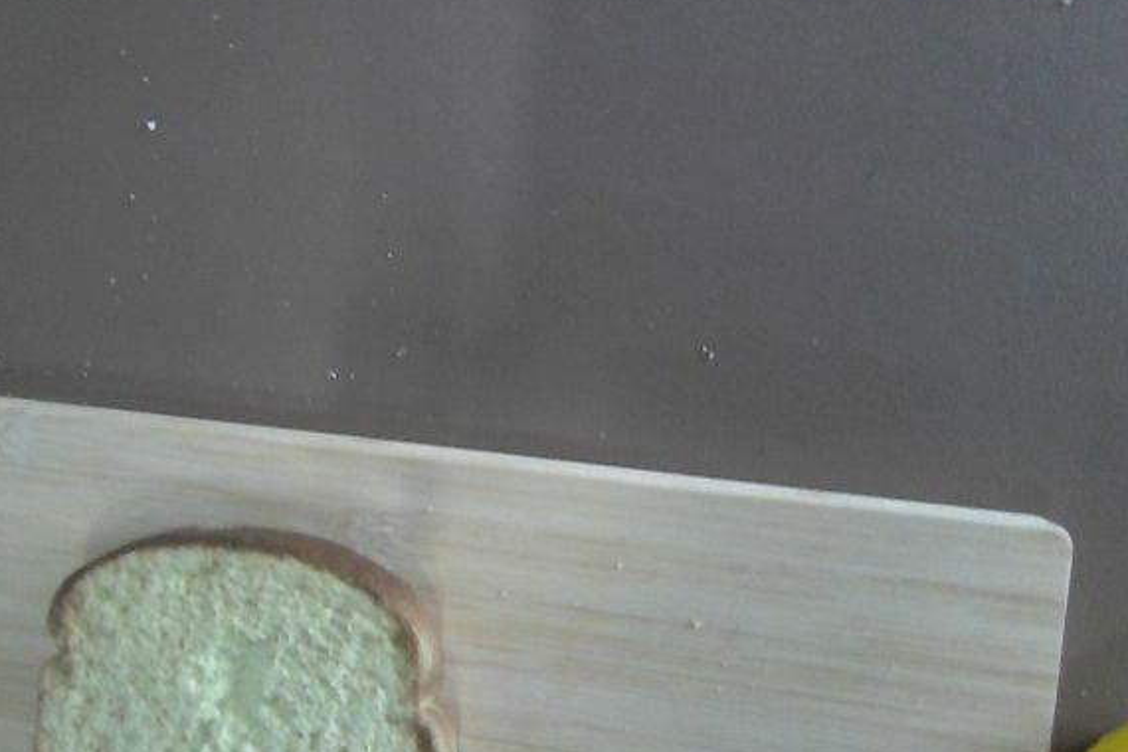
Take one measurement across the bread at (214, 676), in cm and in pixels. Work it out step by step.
Real size ≈ 10.8 cm
Edge pixels: (42, 676), (438, 676)
Size in the image = 438 - 42 = 396 px
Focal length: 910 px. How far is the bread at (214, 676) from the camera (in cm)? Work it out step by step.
Depth = focal length × real size / size in the image = 910 × 10.8 / 396 = 24.8 cm
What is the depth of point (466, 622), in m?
0.246
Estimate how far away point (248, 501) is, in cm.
25.6
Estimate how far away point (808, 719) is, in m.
0.232
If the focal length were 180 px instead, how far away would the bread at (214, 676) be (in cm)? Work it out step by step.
Depth = focal length × real size / size in the image = 180 × 10.8 / 396 = 4.9 cm
